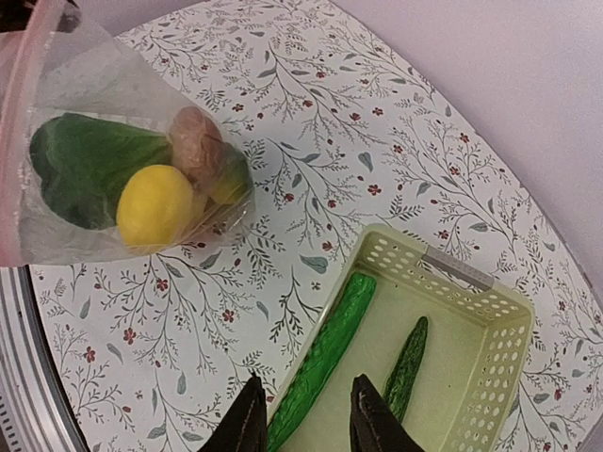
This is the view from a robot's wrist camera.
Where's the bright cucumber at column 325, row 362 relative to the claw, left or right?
Right.
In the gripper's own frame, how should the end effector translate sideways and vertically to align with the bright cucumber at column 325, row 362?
Right 0.021 m, down 0.159 m.
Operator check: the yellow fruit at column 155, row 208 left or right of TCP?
Left.
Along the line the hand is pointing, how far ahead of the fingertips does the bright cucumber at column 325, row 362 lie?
Approximately 0.145 m.
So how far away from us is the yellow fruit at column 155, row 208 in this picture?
Approximately 0.229 m.
